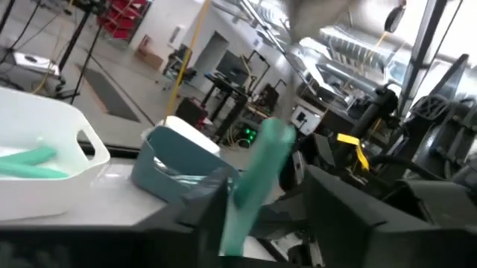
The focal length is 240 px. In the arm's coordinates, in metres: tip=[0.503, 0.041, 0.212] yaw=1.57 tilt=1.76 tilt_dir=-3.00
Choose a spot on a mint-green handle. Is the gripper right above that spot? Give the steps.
Mint-green handle: at (276, 140)
Where the gripper would land: (254, 189)
Error right in the image: about -0.007 m (as if seen from straight overhead; perspective puts the point's pixel right of the landing spot)
Error up in the image: about -0.008 m (as if seen from straight overhead; perspective puts the point's pixel above the landing spot)
Image right, in the arm's axes = (cos(yaw), sin(yaw)) = (cos(1.57), sin(1.57)) = (0.001, 1.000)
Image up, in the arm's axes = (-sin(yaw), cos(yaw)) = (-1.000, 0.001)
Move = error right * image right + error up * image up = -0.007 * (0.001, 1.000) + (-0.008) * (-1.000, 0.001) = (0.008, -0.007) m
Goal = tip + move = (0.503, 0.041) + (0.008, -0.007) = (0.511, 0.034) m
Length of the move = sqrt(0.008^2 + (-0.007)^2) = 0.011 m
Lined up (within 0.02 m)? 0.011 < 0.02, so yes
